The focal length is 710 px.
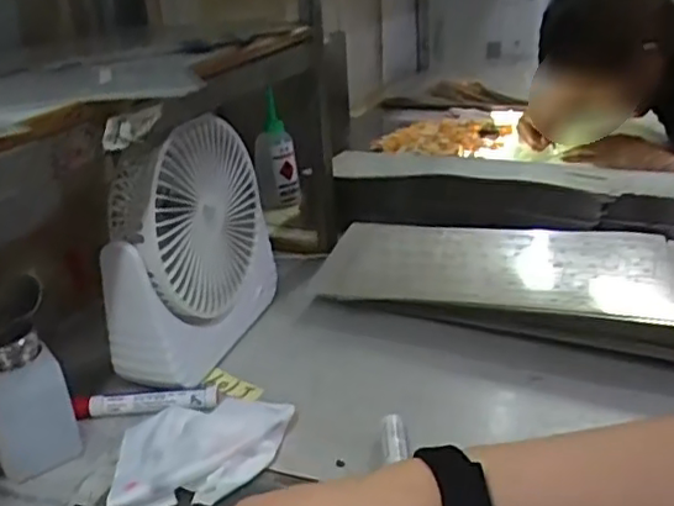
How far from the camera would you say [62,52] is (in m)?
0.777

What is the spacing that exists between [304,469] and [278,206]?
0.531 m

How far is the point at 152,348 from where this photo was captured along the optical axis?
54.6 centimetres

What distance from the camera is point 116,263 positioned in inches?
20.73

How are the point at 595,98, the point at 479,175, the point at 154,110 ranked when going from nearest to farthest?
the point at 154,110
the point at 479,175
the point at 595,98

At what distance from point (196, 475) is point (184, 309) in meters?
0.145

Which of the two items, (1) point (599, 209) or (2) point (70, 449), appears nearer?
(2) point (70, 449)

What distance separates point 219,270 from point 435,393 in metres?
0.206

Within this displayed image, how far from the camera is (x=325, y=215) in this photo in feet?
2.762

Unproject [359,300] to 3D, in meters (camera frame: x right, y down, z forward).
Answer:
(0.021, 0.044, 0.656)

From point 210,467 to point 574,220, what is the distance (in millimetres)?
476

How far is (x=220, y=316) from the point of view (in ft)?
1.997

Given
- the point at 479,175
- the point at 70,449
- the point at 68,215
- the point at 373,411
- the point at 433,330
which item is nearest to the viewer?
the point at 70,449

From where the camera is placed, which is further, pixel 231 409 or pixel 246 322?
pixel 246 322

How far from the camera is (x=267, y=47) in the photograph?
637 millimetres

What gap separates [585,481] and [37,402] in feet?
1.181

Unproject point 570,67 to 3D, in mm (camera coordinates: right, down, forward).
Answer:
(394, -313, 1201)

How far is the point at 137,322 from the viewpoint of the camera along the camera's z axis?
54.0 centimetres

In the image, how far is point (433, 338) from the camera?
63.3 centimetres

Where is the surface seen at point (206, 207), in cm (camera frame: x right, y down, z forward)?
(-10.7, -3.7, 58.4)

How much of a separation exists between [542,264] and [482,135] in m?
0.820

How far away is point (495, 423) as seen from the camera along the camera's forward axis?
0.535m

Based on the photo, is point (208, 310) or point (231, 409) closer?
point (231, 409)
